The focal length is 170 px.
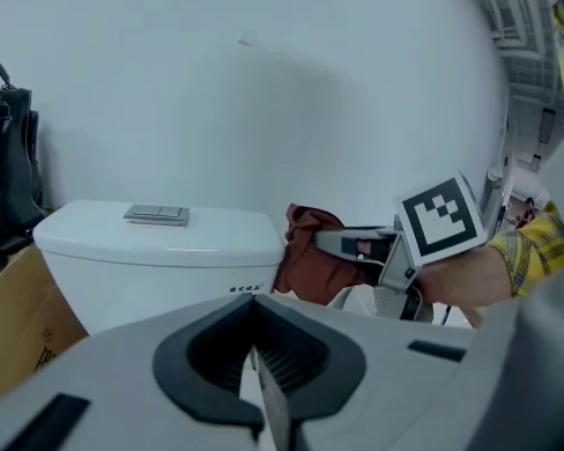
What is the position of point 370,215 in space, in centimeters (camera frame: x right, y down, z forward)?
(30.7, -3.1, 58.6)

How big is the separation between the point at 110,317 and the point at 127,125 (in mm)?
357

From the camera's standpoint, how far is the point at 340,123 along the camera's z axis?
395mm

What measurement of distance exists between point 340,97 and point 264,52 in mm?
209

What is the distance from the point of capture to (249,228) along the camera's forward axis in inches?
10.00

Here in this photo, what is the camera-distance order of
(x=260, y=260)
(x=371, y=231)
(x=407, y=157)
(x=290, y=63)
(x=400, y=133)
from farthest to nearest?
(x=407, y=157), (x=400, y=133), (x=290, y=63), (x=260, y=260), (x=371, y=231)

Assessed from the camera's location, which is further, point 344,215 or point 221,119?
point 344,215

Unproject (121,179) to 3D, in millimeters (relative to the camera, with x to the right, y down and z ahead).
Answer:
(-336, -94, 269)

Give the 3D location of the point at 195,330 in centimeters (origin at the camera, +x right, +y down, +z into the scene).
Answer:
(-3.5, 4.5, 6.3)

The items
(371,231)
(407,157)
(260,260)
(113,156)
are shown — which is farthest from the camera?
(407,157)

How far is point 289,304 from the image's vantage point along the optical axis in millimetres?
97

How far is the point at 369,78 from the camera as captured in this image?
365mm

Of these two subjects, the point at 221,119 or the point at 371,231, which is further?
the point at 221,119

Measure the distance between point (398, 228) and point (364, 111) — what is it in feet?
1.338

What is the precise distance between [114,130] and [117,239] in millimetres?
263

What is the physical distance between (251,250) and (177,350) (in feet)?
0.533

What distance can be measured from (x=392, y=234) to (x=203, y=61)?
414mm

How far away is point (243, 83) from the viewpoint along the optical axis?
279mm

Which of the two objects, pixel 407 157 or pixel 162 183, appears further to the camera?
pixel 407 157

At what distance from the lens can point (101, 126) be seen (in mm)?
204

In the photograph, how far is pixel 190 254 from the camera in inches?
7.05

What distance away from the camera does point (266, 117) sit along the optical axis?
32.8cm

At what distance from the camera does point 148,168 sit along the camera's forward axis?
283mm
